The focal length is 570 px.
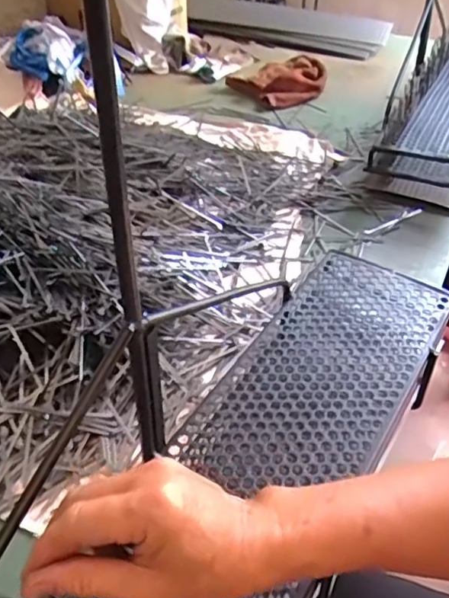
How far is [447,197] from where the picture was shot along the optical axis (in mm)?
843

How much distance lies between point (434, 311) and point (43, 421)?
39.7 cm

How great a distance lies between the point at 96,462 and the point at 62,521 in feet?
0.828

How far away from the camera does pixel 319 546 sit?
1.010 ft

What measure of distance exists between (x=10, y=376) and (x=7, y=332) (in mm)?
44

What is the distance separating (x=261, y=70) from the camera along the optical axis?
1.185 metres

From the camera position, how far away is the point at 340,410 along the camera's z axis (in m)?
0.476

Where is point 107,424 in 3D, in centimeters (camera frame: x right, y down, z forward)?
(-11.2, 12.1, 56.8)

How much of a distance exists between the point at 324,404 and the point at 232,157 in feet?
1.971

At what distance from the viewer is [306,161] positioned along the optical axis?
3.185ft

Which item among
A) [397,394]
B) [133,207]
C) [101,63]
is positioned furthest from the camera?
[133,207]

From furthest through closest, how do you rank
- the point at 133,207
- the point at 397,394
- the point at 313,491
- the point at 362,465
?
the point at 133,207 > the point at 397,394 > the point at 362,465 > the point at 313,491

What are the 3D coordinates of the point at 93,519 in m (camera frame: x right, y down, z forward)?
(-0.063, 0.105, 0.284)

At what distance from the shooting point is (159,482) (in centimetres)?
28.9

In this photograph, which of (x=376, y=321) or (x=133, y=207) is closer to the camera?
(x=376, y=321)

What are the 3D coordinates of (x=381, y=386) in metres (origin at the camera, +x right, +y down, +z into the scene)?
(0.136, 0.076, 0.496)

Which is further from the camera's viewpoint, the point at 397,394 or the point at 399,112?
the point at 399,112

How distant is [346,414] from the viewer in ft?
1.549

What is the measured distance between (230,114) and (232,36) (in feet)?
1.432

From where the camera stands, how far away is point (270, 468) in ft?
1.439

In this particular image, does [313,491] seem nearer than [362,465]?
Yes

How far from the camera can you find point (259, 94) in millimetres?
1159

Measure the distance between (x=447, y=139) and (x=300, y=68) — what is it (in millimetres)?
340
